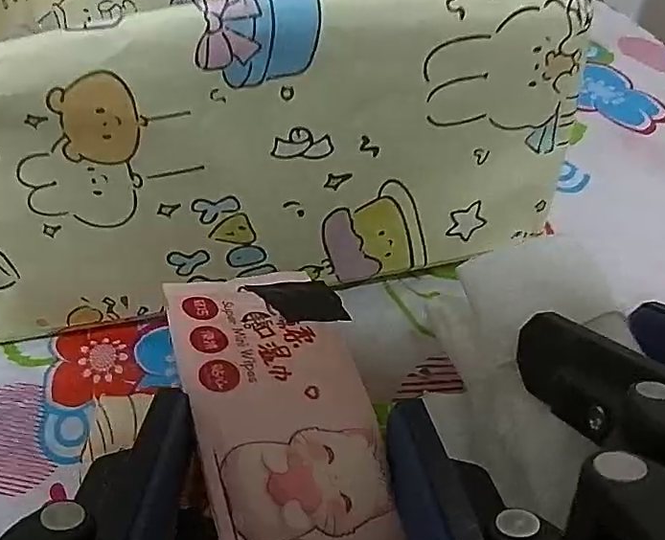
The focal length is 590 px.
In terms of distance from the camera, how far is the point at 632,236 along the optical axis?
0.707ft

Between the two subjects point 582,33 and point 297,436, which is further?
point 582,33

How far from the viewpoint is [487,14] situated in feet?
0.432

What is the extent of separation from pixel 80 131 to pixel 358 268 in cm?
9.4

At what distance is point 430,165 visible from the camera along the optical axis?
162 millimetres

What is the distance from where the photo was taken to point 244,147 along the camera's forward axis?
140 millimetres

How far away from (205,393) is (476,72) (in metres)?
0.102

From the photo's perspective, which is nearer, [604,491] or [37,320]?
[604,491]

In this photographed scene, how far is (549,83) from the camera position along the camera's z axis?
0.500 ft

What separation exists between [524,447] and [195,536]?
7.0 cm

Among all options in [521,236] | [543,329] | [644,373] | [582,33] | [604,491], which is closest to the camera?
[604,491]

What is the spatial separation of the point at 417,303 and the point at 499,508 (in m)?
0.113

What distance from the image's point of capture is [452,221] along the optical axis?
7.10 inches

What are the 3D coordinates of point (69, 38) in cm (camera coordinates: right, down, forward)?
(-5.5, -4.9, 10.9)

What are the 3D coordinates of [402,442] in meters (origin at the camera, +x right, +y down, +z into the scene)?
(0.013, 0.031, 0.102)

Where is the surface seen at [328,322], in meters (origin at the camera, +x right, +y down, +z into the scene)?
(-0.001, 0.012, 0.138)

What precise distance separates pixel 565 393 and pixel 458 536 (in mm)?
47

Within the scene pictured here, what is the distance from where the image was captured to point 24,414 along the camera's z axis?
155mm

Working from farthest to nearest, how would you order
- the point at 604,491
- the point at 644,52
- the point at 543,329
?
the point at 644,52, the point at 543,329, the point at 604,491

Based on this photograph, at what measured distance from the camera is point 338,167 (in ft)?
0.500

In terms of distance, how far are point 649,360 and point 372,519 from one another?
0.190 ft

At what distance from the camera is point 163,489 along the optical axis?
8.5cm
